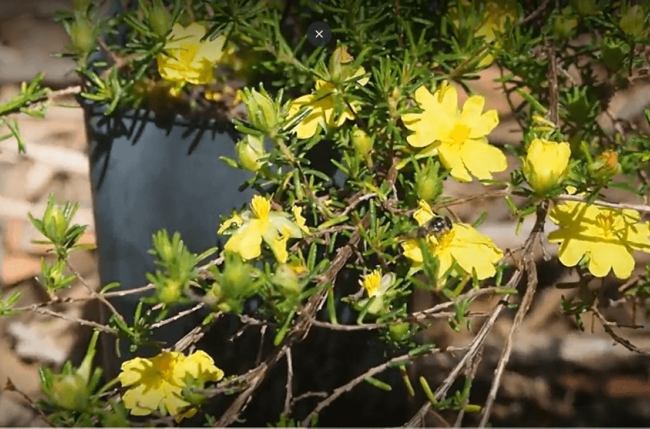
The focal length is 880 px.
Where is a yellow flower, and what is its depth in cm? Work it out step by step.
Position in the image: (456, 133)
Endpoints: (416, 97), (499, 171)
Span in pixels = √((499 − 416)² + (171 − 97)²) = 111 px
Real span ≈ 3.2 cm
Depth = focal length × real span ÷ span in pixels = 880 × 3.2 ÷ 111 = 25.4 cm
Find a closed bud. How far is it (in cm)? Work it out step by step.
Position in the image: (546, 164)
Endpoints: (535, 191), (556, 141)
Span in pixels = √((556 − 535)² + (191 − 141)²) = 54 px
Real span ≈ 1.4 cm
Depth = focal length × real span ÷ span in pixels = 880 × 1.4 ÷ 54 = 22.8 cm
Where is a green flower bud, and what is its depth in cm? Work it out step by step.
Position in the image: (261, 110)
Endpoints: (247, 88), (275, 133)
Span in pixels = √((275 − 247)² + (133 − 88)²) = 53 px
Real span ≈ 1.4 cm
Depth = focal length × real span ÷ span in pixels = 880 × 1.4 ÷ 53 = 23.2 cm
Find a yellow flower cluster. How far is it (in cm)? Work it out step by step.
Position in the image: (164, 381)
Endpoints: (123, 396), (216, 367)
Span in pixels = √((216 − 123)² + (396 − 367)²) = 97 px
Real span ≈ 2.8 cm
Depth = focal length × real span ÷ span in pixels = 880 × 2.8 ÷ 97 = 25.4 cm
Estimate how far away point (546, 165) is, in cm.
22.4
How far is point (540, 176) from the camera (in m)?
0.23
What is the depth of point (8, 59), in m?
0.35
